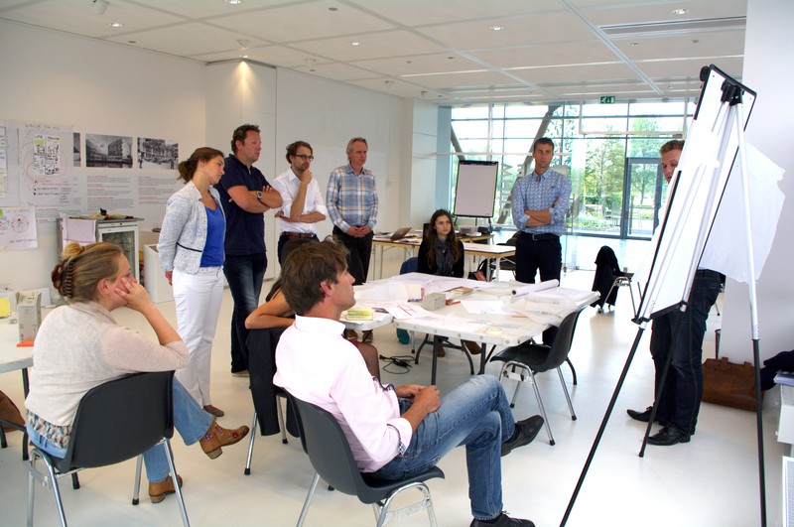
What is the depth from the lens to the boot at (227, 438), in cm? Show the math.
Opposite edges: (206, 454), (246, 425)
Real span across the view: about 23.3 cm
Apparent span = sqrt((246 - 206)^2 + (454 - 425)^2) = 49 px
Focal length: about 590 px
Distance from the camera = focal length * real span / apparent span = 590 * 23.3 / 49 = 280.6 cm
